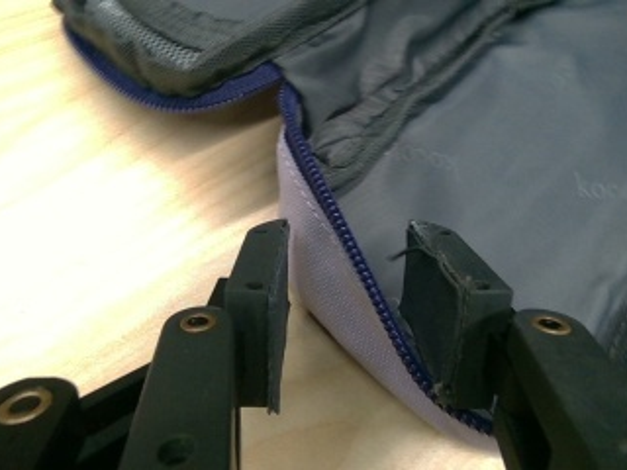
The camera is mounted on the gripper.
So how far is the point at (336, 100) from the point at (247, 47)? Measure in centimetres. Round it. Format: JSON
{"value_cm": 3}

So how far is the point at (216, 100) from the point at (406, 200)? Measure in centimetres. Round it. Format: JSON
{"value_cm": 6}

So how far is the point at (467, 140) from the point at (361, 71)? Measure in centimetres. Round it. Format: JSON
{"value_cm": 4}

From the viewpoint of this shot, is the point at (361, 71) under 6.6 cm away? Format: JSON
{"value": false}

